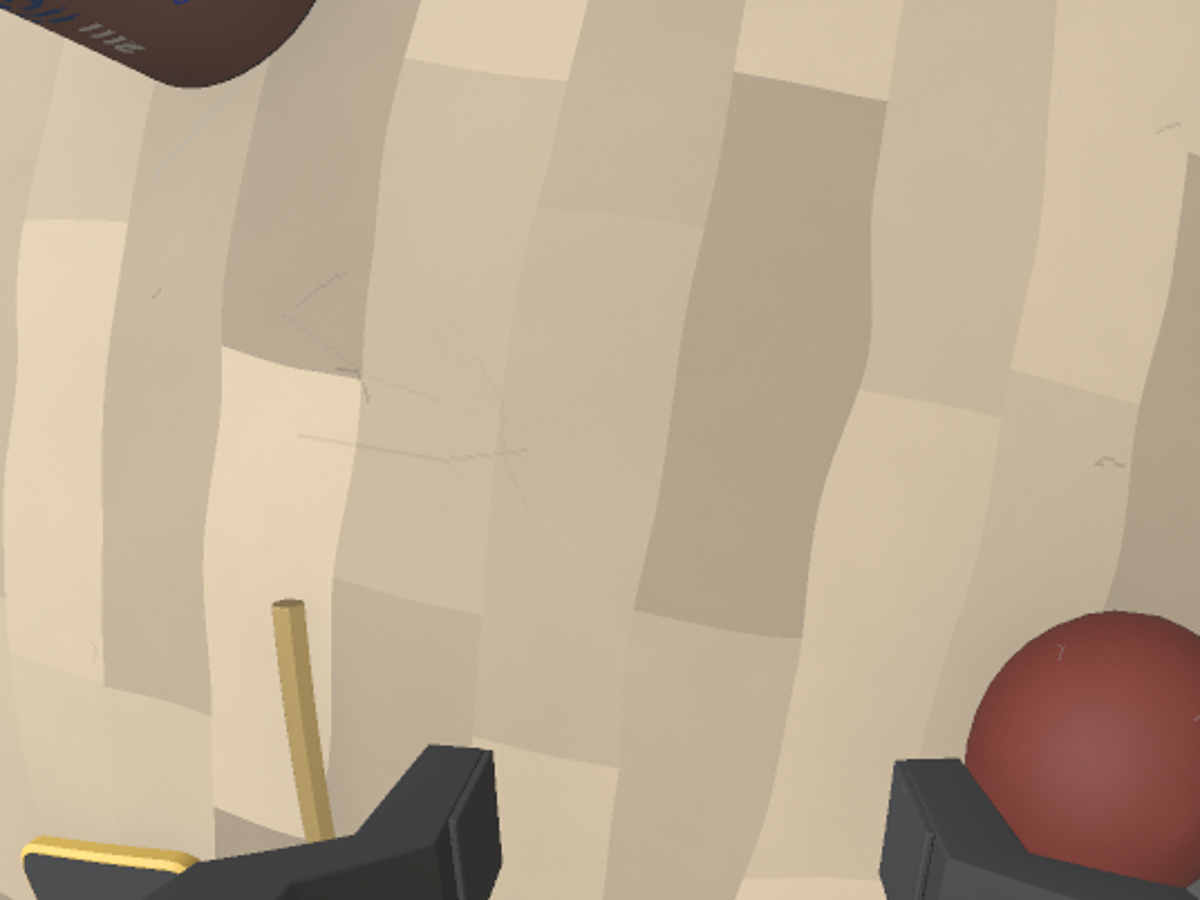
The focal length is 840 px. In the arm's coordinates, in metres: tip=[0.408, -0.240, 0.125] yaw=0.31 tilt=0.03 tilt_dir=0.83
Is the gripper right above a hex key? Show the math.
Hex key: at (301, 719)
Spot straight below the gripper: (690, 725)
Gap right in the image ~ -0.081 m
Gap up in the image ~ -0.001 m
Image right, in the arm's axes = (cos(yaw), sin(yaw)) = (cos(0.31), sin(0.31)) = (0.952, 0.305)
Image up, in the arm's axes = (-sin(yaw), cos(yaw)) = (-0.305, 0.952)
Move = gap right * image right + gap up * image up = -0.081 * (0.952, 0.305) + (-0.001) * (-0.305, 0.952) = (-0.077, -0.026) m
Target = tip + move = (0.408, -0.240) + (-0.077, -0.026) = (0.331, -0.266) m
Distance to move = sqrt((-0.077)**2 + (-0.026)**2) = 0.081 m
Lined up (within 0.02 m)? 0.081 >= 0.02, so no
